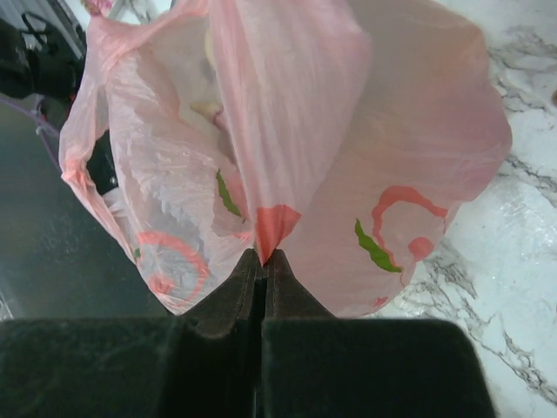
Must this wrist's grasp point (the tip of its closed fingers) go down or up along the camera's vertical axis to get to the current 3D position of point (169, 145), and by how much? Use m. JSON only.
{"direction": "up", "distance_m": 0.067}

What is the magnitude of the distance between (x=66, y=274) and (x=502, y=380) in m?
0.659

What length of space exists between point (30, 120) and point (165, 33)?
0.506 meters

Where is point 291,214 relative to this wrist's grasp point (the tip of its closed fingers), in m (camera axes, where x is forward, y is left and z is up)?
(0.000, -0.011, 0.018)

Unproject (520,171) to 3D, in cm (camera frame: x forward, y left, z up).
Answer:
(30.8, -21.8, 3.6)

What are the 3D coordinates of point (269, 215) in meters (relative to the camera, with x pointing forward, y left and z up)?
(0.144, 0.005, -0.002)

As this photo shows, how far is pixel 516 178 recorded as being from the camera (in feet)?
1.017

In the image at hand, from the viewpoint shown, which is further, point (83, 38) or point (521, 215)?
point (83, 38)

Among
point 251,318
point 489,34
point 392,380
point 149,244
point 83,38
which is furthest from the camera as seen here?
point 83,38

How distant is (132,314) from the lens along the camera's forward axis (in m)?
0.541

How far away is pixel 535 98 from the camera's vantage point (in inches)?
11.73

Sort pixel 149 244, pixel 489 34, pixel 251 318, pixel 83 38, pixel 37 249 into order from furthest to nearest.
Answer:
1. pixel 37 249
2. pixel 83 38
3. pixel 489 34
4. pixel 149 244
5. pixel 251 318

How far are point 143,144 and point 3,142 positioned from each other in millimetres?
591

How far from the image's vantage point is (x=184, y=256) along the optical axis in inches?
9.60

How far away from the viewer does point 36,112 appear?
594 mm

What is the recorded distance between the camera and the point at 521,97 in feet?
0.991

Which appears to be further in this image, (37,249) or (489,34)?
(37,249)

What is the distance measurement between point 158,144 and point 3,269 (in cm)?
66.2

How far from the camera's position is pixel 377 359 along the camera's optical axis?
0.031 meters

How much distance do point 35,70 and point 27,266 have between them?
37.6cm

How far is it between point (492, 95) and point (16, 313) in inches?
34.15

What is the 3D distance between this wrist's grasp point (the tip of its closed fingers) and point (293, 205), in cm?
2.5

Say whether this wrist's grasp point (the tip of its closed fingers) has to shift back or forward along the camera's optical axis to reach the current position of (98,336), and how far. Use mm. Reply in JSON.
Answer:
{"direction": "back", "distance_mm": 116}

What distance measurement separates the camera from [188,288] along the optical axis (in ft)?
0.796

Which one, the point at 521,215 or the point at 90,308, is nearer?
the point at 521,215

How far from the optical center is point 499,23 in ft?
0.998

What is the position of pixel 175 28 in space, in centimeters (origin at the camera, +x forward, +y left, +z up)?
(25.3, 7.9, 13.6)
